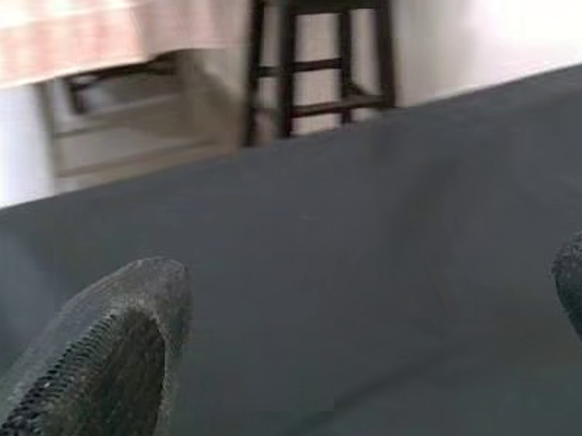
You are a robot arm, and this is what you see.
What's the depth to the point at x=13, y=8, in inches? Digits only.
38.4
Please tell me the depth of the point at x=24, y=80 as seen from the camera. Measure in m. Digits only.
1.049
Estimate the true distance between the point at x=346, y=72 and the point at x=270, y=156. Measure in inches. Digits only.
29.4
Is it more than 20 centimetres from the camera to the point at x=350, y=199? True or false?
True.
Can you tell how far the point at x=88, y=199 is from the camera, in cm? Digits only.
34.7
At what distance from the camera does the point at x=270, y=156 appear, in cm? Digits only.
37.0
